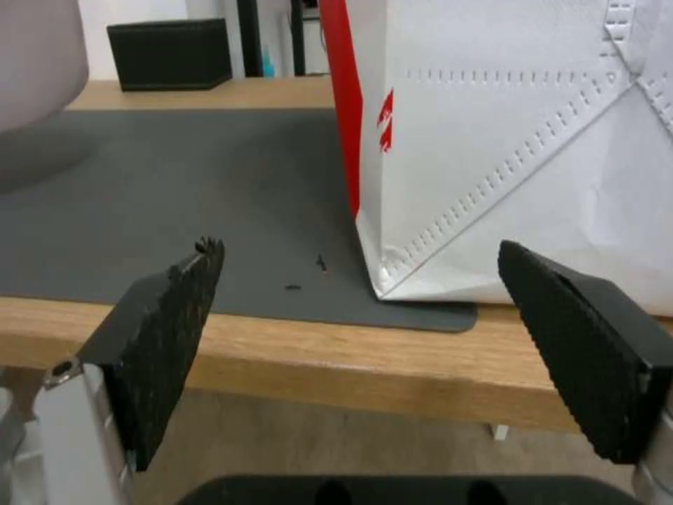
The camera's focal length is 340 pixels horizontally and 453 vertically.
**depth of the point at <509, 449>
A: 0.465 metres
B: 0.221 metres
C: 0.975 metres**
C

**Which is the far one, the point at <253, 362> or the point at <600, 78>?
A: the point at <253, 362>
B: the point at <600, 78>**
A

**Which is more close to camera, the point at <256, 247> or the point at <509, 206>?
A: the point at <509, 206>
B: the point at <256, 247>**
A

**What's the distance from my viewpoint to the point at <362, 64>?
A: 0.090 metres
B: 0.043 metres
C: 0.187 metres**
C

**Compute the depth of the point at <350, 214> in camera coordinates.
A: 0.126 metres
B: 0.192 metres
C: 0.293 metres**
C

